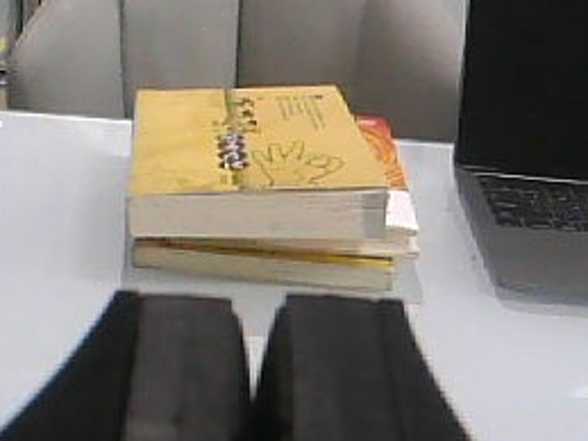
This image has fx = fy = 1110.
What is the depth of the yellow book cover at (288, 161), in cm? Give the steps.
Real size ≈ 14.5 cm
Edge pixels: (132, 161), (378, 161)
Size in the image = 378 − 132 = 246 px
Depth = focal length × real size ÷ size in the image = 1110 × 14.5 ÷ 246 = 65.4 cm
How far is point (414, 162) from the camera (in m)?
0.868
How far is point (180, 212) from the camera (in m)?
0.611
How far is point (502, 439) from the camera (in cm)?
50.5
